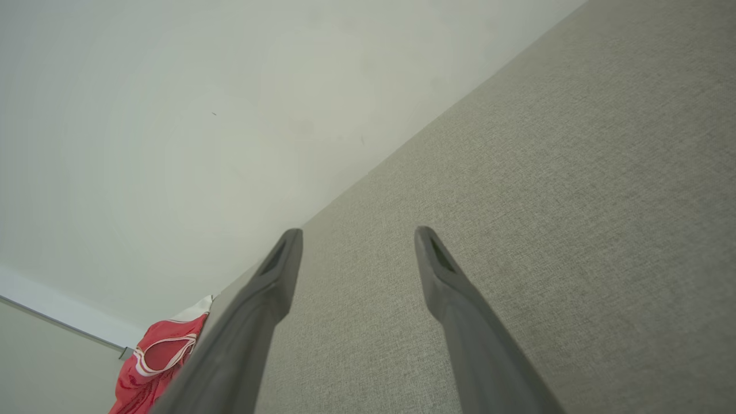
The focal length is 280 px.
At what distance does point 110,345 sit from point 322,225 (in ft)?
4.013

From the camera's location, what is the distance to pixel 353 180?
67.2 centimetres

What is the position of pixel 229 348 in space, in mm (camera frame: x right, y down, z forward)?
(-32, 28, 65)

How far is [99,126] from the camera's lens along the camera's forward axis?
0.599 metres

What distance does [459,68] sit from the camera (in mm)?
524

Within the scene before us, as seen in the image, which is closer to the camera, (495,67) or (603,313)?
(603,313)

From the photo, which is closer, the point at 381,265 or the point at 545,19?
the point at 381,265

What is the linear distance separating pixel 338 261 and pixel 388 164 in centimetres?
17.3

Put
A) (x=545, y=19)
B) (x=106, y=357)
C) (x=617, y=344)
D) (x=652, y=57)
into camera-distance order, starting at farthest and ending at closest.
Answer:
(x=106, y=357) > (x=545, y=19) > (x=652, y=57) > (x=617, y=344)

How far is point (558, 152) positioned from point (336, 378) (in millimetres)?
247

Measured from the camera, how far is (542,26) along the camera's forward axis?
476 millimetres

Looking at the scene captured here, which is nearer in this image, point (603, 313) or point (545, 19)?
point (603, 313)

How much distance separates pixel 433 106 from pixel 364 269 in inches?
16.75

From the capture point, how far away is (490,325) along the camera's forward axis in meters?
0.068

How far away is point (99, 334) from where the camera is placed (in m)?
1.056

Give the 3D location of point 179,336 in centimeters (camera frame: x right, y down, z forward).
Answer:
(-36.3, 20.6, 53.0)

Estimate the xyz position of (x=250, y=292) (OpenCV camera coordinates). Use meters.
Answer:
(-0.034, 0.018, 0.080)

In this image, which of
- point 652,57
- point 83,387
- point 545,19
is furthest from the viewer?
point 83,387

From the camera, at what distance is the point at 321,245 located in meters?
0.388

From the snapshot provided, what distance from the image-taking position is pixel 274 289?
8.4cm

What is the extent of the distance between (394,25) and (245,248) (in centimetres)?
66.0

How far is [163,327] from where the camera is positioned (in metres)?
0.562
